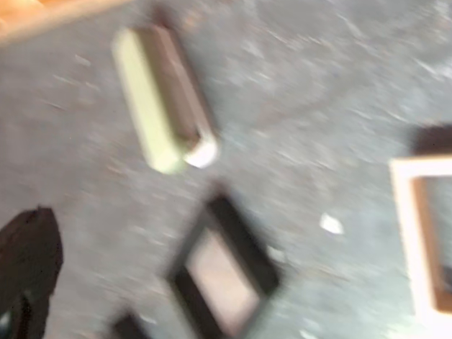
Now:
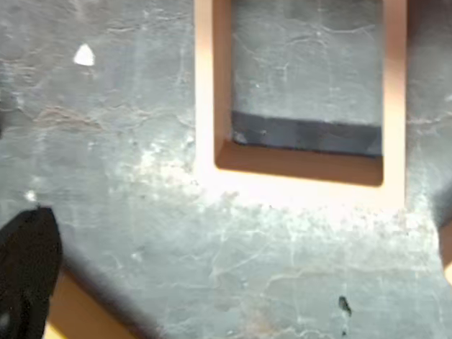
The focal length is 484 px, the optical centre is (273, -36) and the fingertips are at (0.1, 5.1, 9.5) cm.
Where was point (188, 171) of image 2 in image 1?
[413, 315]
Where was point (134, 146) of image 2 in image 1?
[375, 296]
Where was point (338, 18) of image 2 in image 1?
out of view
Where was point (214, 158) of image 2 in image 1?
[432, 303]
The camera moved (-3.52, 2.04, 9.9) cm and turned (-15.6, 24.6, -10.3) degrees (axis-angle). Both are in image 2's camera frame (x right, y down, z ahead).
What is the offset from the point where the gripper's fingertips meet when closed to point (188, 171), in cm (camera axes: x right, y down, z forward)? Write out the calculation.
In image 1: (413, 315)
Lens distortion: small, but non-square pixels can throw off triangulation
Estimated depth: about 18.9 cm
Right of the camera: about -3.3 cm
Down from the camera: about 7.5 cm
Offset = (right, down, depth) - fingertips = (-3.3, 7.5, 18.9) - (0.1, 5.1, 9.5) = (-3.4, 2.4, 9.4) cm
Would closing now pinch that exact spot? no
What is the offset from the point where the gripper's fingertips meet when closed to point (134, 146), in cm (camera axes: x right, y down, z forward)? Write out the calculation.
In image 1: (375, 296)
Lens distortion: small, but non-square pixels can throw off triangulation
Estimated depth: about 19.4 cm
Right of the camera: about -5.6 cm
Down from the camera: about 6.8 cm
Offset = (right, down, depth) - fingertips = (-5.6, 6.8, 19.4) - (0.1, 5.1, 9.5) = (-5.7, 1.7, 9.9) cm
Would closing now pinch that exact spot? no
